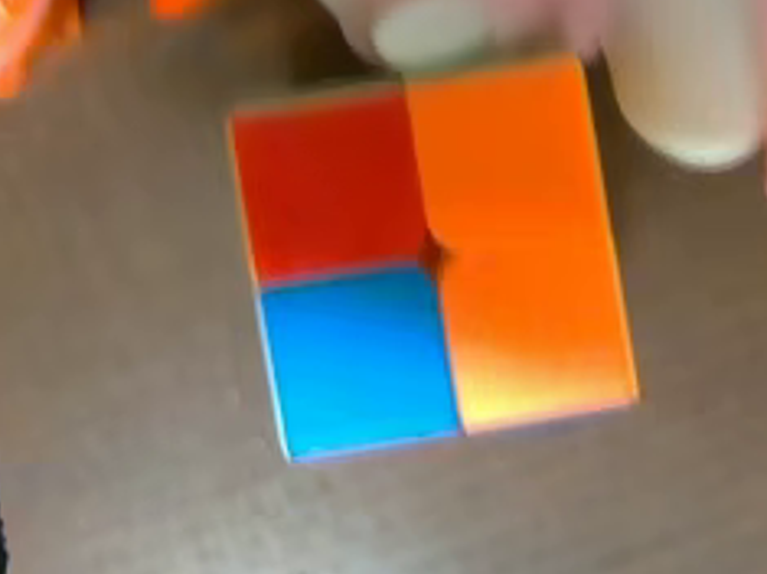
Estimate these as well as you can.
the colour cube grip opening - 4.9 centimetres.
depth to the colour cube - 14.5 centimetres.
